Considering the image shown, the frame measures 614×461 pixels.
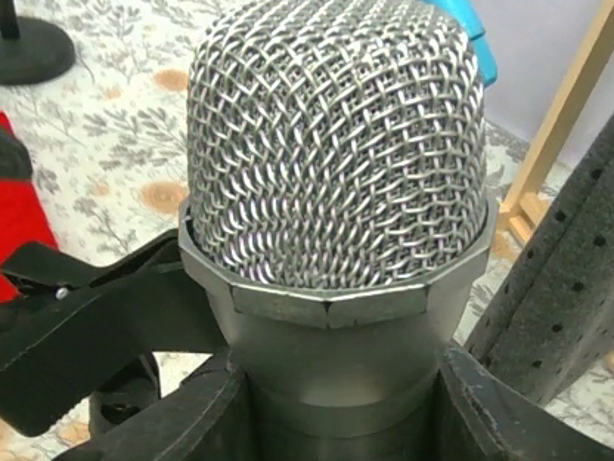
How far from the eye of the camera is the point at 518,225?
1.885ft

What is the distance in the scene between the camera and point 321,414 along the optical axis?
103 mm

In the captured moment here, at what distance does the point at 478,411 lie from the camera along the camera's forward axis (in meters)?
0.089

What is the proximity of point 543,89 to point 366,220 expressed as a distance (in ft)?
2.232

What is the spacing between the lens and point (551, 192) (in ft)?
2.131

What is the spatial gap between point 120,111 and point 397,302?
57.9cm

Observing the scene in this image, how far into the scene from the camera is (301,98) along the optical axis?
0.082m

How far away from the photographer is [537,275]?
24.6cm

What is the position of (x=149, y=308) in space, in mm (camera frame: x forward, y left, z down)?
(168, 41, 20)

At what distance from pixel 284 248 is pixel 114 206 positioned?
1.528 ft

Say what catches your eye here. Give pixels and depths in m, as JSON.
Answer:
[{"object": "silver-grey microphone", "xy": [337, 142], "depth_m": 0.083}]

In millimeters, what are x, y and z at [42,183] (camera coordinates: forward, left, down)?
(532, 213, -37)

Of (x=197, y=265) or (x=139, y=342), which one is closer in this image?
(x=197, y=265)

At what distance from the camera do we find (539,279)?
24.5cm

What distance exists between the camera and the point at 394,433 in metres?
0.109

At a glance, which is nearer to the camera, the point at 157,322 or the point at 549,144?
the point at 157,322

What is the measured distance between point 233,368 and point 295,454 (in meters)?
0.019

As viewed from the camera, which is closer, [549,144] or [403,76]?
[403,76]
